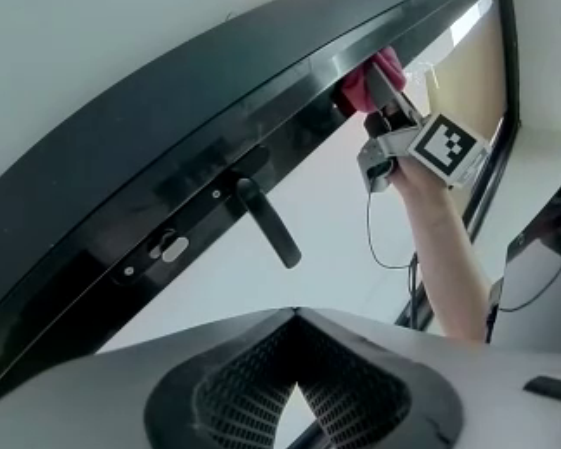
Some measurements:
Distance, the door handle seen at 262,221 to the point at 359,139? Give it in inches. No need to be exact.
Approximately 10 in
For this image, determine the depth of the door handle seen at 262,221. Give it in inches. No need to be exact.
Approximately 10 in
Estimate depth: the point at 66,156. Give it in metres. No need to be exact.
Approximately 0.15 m
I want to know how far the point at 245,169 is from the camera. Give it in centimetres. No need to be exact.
Approximately 27 cm
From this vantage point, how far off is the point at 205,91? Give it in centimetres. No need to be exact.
Approximately 19 cm
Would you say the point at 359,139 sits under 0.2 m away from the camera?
No
